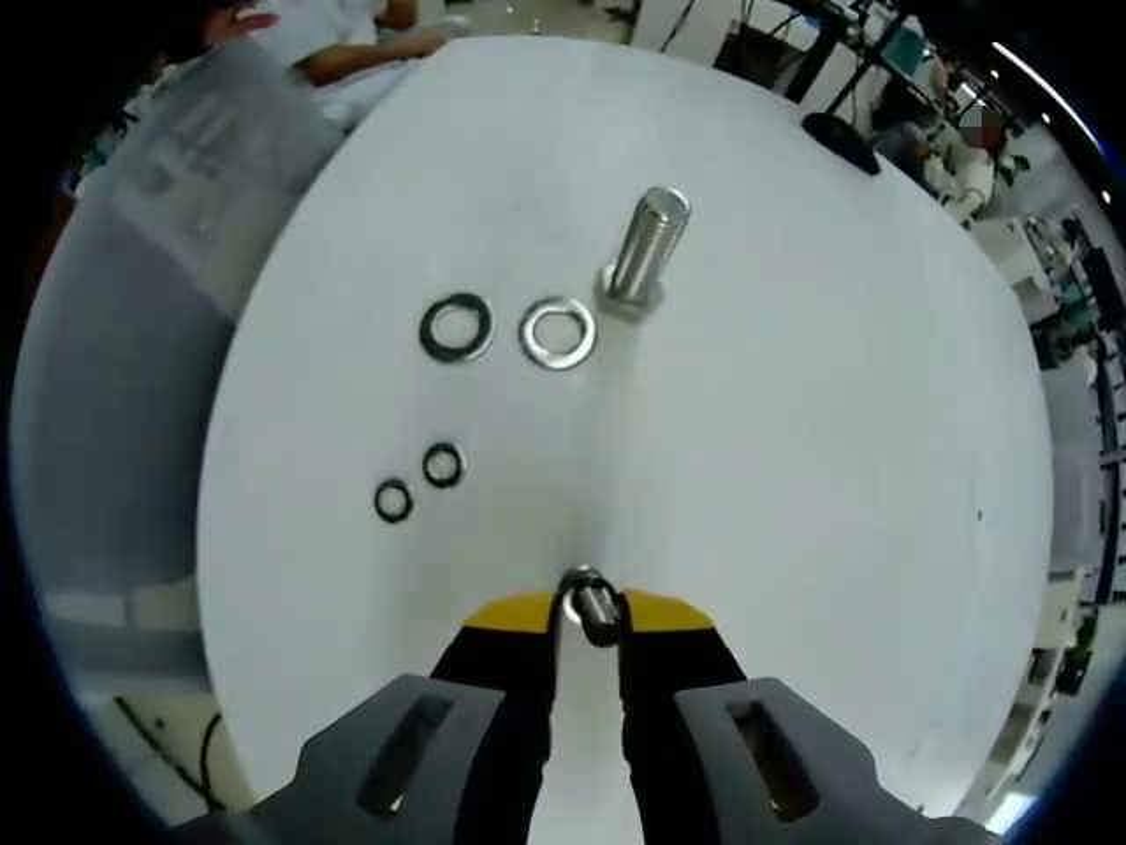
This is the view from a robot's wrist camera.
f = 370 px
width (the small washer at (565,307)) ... 0.03m
